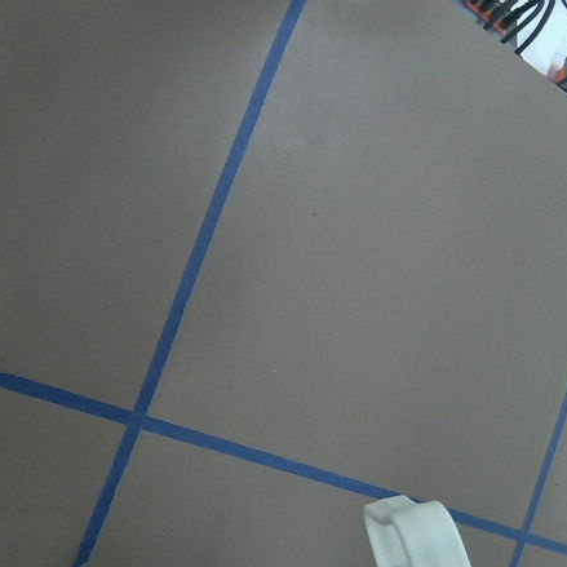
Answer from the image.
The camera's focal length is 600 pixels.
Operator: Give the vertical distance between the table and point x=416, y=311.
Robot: 0.0 cm.
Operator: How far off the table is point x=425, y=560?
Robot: 25.5 cm.
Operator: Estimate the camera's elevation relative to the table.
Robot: 40.5 cm.
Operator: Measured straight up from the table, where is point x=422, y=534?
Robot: 25.2 cm.
